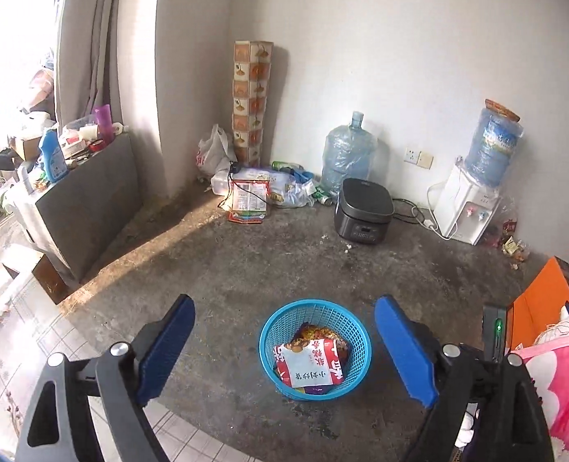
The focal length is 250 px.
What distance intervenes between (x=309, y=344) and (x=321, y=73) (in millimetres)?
1269

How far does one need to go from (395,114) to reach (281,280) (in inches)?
41.75

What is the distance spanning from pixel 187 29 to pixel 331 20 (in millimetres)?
711

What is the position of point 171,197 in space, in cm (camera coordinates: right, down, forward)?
(-58.9, -17.5, 121.6)

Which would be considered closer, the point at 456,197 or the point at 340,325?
the point at 340,325

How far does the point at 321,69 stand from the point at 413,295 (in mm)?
1189

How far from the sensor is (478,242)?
124.9 centimetres

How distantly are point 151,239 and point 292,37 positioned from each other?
4.069 ft

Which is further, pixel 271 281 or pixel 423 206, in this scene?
pixel 423 206

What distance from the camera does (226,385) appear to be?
1.950 ft

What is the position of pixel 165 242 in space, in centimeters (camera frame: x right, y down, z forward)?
(-50.4, 4.9, 98.8)

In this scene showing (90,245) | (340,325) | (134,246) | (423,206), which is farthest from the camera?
(423,206)

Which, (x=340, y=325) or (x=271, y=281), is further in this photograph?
(x=271, y=281)

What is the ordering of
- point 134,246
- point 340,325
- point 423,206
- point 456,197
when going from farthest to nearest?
point 423,206, point 456,197, point 134,246, point 340,325

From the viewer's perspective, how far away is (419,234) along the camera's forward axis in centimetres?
122.8

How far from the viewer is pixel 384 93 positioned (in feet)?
3.690

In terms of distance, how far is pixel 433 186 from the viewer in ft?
4.451

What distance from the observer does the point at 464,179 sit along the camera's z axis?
3.611ft

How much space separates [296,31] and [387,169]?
953 mm

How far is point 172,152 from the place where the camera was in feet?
3.640

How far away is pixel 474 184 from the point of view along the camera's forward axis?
1.031 metres

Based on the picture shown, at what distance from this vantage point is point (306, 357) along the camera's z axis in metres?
0.579

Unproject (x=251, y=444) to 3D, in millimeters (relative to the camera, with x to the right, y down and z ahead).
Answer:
(-85, 548, 470)
